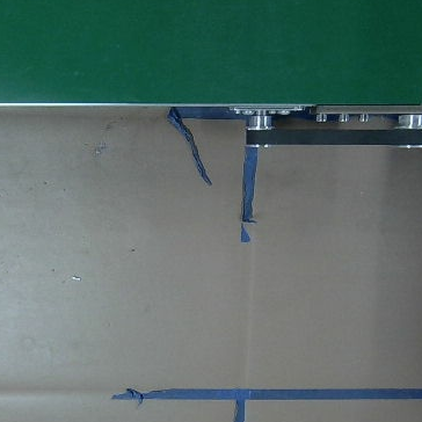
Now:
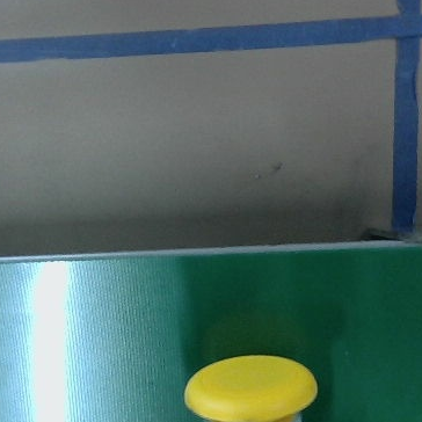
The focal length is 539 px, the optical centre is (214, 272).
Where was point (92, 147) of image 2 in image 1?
out of view
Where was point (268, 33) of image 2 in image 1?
out of view
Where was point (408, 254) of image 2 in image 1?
out of view
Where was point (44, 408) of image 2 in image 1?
out of view
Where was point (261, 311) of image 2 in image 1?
out of view
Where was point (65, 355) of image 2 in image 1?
out of view
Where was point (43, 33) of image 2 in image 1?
out of view
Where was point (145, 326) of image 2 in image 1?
out of view
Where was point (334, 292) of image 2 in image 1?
out of view
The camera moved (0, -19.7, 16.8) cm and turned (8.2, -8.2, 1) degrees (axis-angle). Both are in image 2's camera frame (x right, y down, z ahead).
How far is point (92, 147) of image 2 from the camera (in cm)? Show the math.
In image 1: out of view, so can't triangulate
Depth by eye ≈ 25.0 cm
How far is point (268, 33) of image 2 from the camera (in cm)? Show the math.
In image 1: out of view, so can't triangulate
Depth by eye ≈ 23.6 cm
